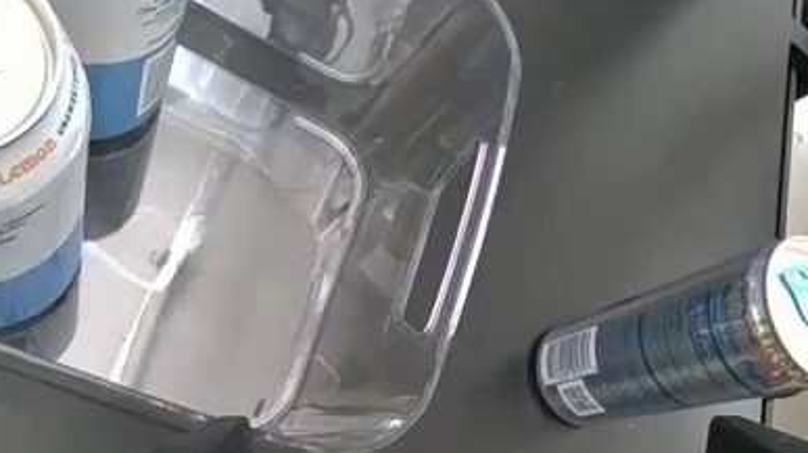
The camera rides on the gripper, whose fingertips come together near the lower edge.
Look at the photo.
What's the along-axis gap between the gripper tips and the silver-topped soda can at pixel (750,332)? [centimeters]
around 11.6 cm
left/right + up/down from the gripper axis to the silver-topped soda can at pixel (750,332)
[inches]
3.8 in right, 0.9 in down
